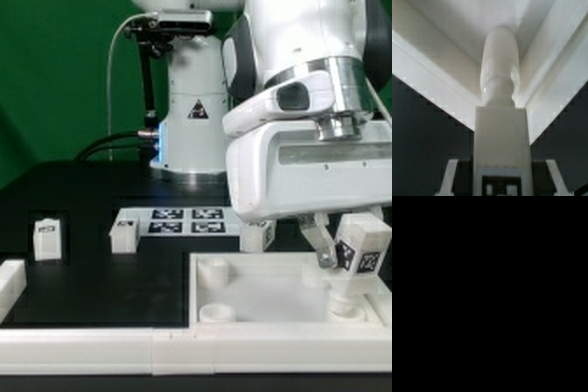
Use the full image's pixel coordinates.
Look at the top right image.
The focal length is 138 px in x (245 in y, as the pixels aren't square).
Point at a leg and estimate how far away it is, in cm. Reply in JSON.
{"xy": [501, 83], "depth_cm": 8.4}
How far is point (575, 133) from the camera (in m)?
0.17
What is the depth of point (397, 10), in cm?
10.6
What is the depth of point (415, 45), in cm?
10.7
